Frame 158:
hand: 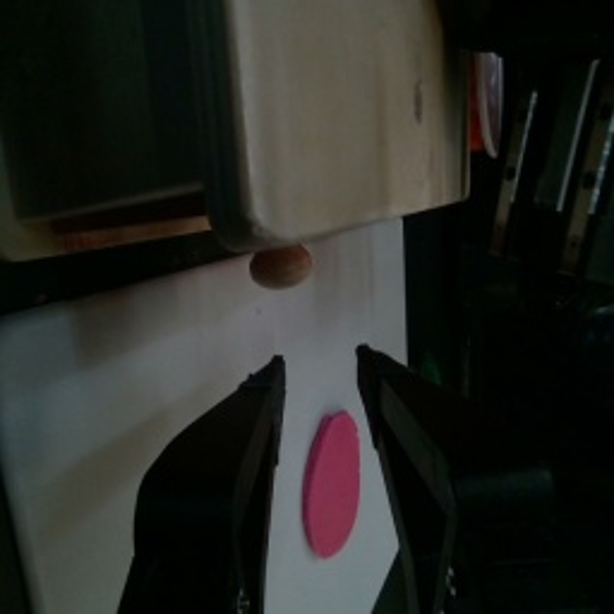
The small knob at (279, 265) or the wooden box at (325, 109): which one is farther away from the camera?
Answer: the small knob
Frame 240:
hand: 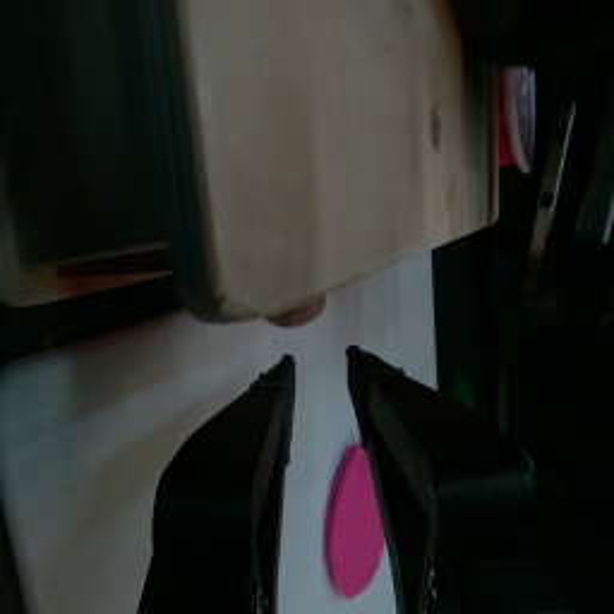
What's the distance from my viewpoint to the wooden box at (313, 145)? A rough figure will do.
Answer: 56 millimetres
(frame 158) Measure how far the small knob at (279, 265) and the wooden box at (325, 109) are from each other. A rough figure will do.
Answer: 79 millimetres
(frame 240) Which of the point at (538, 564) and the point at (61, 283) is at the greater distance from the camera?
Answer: the point at (61, 283)
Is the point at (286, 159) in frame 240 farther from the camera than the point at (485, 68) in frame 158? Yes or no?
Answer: no
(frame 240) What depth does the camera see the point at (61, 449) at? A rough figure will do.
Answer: 126 millimetres
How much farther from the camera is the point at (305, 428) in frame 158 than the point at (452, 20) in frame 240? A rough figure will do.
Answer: 158 millimetres
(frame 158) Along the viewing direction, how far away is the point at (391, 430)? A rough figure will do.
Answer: 107 millimetres
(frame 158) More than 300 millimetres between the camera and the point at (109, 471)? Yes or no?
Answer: no
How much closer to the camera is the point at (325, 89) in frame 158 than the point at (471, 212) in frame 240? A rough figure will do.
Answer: 58 millimetres
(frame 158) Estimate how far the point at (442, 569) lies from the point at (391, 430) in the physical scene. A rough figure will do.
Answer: 32 millimetres
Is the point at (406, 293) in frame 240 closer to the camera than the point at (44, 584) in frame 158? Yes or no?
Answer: no
